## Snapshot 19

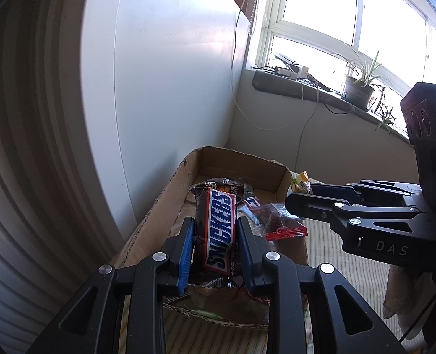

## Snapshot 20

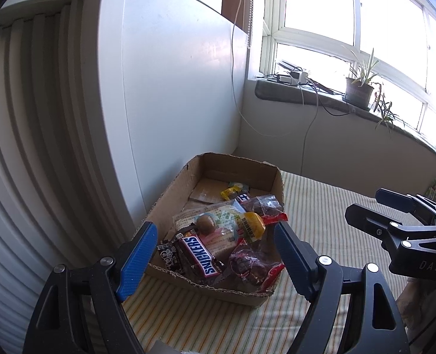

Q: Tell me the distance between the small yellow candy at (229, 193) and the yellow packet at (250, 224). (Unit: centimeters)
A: 11.9
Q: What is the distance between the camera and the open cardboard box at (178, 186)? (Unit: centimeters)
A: 29.9
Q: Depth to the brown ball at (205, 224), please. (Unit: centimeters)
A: 22.6
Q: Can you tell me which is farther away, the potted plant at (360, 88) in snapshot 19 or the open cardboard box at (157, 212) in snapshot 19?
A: potted plant
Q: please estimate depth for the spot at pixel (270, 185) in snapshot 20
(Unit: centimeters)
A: 36.3
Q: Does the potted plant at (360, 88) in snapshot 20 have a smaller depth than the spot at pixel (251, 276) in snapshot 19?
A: nope
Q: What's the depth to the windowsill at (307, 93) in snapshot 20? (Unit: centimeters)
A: 59.6
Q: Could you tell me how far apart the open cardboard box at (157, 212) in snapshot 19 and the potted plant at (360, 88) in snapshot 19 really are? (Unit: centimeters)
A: 81.3
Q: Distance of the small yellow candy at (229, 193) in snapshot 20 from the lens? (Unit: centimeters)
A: 33.6
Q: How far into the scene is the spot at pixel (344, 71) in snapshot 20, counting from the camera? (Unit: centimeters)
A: 97.8
